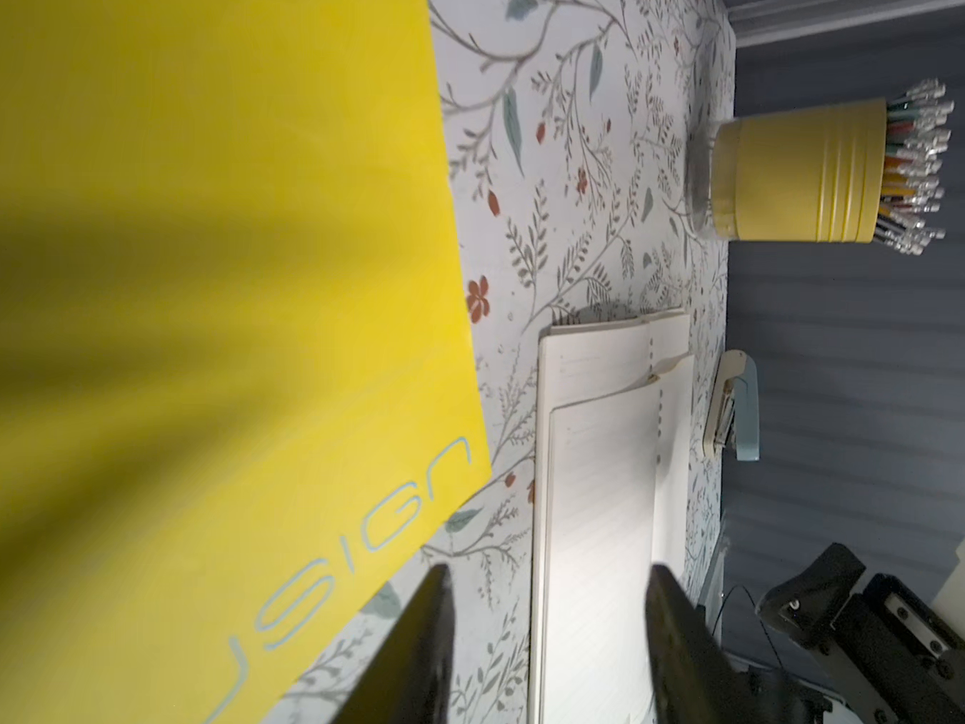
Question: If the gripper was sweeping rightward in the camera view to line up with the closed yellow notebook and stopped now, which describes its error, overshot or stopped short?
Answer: overshot

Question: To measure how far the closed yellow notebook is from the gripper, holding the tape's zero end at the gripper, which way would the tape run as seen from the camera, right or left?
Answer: left

